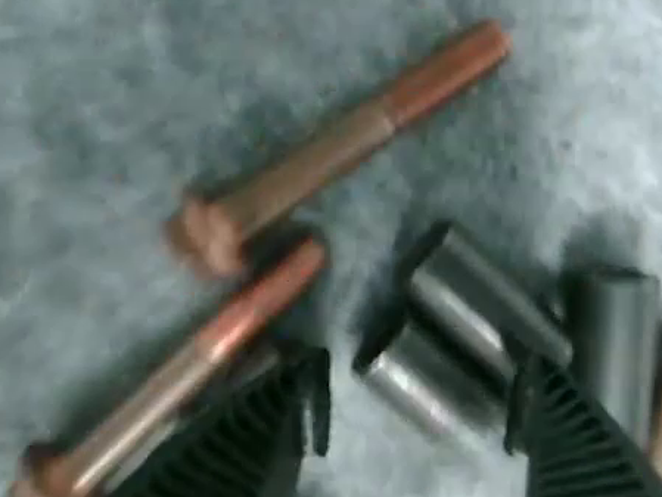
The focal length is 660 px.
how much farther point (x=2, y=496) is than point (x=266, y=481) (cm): 4.4
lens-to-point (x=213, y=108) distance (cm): 13.2
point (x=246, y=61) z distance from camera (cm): 13.2
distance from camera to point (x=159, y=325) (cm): 13.7
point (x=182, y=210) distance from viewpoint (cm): 13.4
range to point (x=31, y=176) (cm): 13.2
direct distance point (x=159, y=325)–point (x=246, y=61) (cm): 5.6
